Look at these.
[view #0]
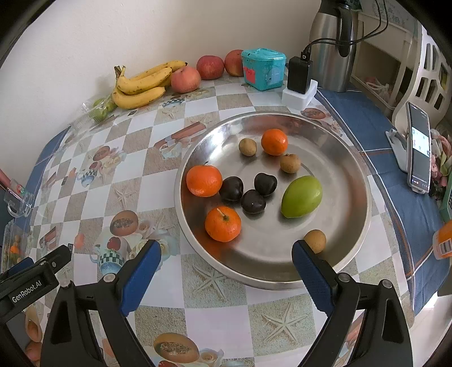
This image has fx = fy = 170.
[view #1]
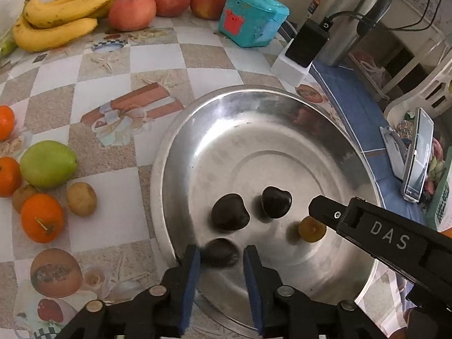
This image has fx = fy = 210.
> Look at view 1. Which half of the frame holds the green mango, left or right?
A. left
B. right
A
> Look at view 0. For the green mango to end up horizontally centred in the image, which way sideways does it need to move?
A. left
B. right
A
